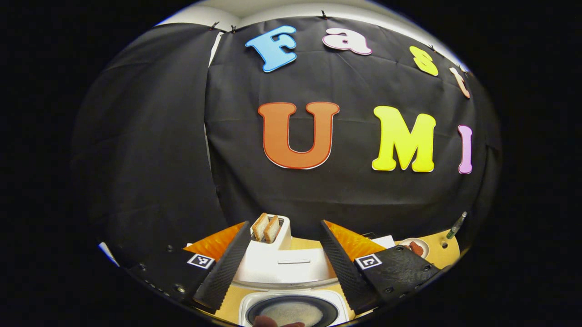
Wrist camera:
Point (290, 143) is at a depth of 20 in.
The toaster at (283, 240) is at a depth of 14 in.
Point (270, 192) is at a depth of 22 in.
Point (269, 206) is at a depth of 22 in.
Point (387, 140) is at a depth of 17 in.
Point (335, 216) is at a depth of 21 in.
